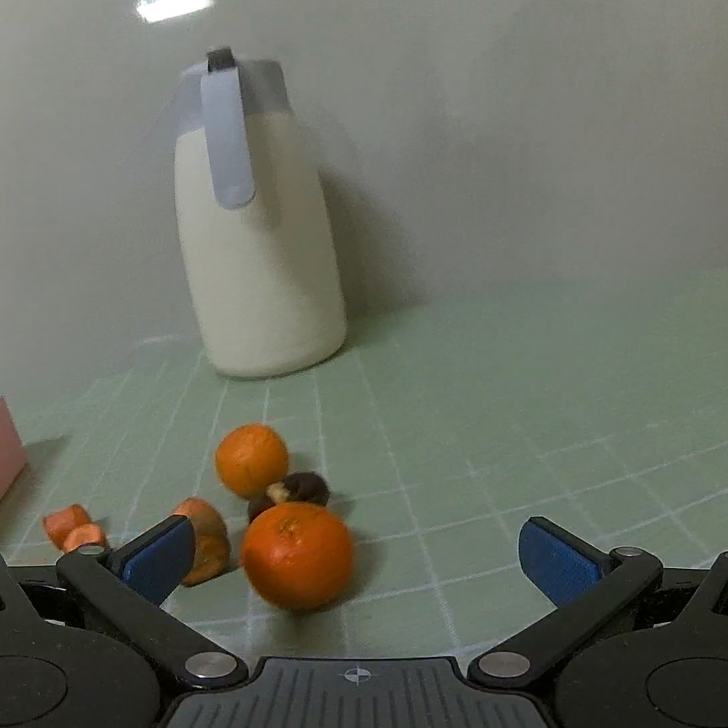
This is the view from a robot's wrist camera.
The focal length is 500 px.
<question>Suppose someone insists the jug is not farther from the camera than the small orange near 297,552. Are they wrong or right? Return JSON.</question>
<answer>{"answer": "wrong"}</answer>
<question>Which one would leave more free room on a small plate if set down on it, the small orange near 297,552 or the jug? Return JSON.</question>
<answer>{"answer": "the small orange"}</answer>
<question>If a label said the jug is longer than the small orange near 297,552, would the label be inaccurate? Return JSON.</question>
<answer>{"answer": "no"}</answer>
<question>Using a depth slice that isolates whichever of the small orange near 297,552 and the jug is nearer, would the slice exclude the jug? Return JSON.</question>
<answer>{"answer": "yes"}</answer>
